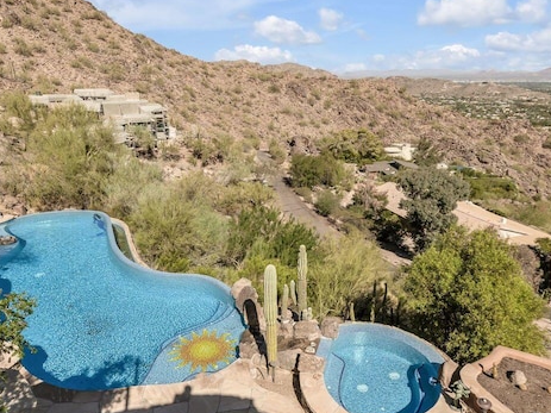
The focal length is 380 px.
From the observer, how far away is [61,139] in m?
20.2

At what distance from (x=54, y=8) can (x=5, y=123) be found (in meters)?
29.7

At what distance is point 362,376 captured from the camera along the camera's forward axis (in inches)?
414

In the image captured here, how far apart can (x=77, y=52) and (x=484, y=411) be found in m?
47.8

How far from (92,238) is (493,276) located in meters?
15.9

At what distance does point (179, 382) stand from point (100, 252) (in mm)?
8631

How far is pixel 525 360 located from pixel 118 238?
1530 centimetres

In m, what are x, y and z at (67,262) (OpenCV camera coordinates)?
(-8.30, 2.22, 15.79)

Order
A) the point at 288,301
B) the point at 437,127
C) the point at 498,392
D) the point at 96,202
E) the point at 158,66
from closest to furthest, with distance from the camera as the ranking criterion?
the point at 498,392
the point at 288,301
the point at 96,202
the point at 158,66
the point at 437,127

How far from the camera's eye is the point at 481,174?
4593 centimetres

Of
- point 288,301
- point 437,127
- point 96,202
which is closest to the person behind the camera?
point 288,301

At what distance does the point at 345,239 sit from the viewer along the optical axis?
55.5 feet

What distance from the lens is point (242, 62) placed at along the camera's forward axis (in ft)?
218

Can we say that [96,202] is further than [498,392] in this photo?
Yes

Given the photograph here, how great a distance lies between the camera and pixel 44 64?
38.0m

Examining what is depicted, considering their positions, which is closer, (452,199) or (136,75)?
(452,199)

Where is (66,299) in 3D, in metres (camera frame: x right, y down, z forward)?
(-7.09, 3.14, 13.43)

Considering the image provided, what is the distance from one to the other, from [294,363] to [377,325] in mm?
3249

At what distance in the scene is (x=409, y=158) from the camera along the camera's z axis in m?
50.1

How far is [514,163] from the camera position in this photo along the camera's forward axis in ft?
182

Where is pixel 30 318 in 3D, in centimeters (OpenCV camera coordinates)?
(-763, 348, 1243)

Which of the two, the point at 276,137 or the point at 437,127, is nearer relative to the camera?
the point at 276,137

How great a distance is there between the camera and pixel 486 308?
9.59m
